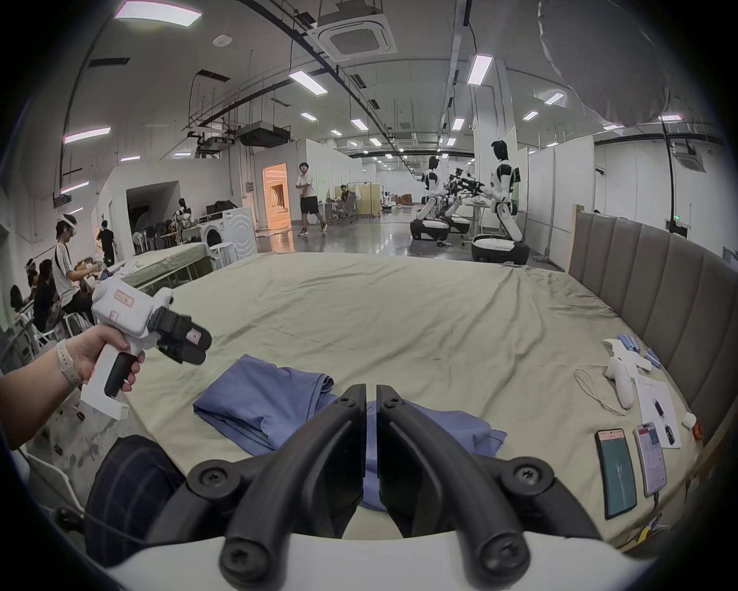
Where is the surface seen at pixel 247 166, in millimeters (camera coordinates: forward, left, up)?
(6286, 4432, 4703)

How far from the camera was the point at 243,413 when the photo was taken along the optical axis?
26.3 centimetres

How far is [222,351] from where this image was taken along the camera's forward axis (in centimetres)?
42.5

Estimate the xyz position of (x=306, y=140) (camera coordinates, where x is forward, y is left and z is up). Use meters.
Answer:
(5.989, 2.103, 5.243)

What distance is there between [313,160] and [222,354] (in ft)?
26.412

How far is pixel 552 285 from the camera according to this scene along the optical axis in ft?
2.356

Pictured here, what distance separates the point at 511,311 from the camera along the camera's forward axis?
55.3 cm

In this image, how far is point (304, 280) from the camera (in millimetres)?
829

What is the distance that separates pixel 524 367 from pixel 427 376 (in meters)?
0.209

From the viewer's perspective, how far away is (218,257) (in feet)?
6.931

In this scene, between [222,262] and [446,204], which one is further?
[446,204]

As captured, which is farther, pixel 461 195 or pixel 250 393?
pixel 461 195

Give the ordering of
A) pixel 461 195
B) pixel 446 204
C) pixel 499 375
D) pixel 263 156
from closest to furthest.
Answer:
pixel 499 375 → pixel 461 195 → pixel 446 204 → pixel 263 156

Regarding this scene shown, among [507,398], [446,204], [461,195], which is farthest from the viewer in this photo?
[446,204]

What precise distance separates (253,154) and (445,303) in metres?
9.070

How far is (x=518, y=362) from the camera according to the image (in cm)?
36.9

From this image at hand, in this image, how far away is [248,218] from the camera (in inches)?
107.37

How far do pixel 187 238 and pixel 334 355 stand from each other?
3356mm

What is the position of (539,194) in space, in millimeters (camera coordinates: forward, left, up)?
(2680, -2863, 1708)

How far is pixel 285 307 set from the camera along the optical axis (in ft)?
2.044

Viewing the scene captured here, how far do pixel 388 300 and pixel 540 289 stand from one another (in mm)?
613

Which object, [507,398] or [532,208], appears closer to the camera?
[507,398]

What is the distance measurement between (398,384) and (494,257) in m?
2.411
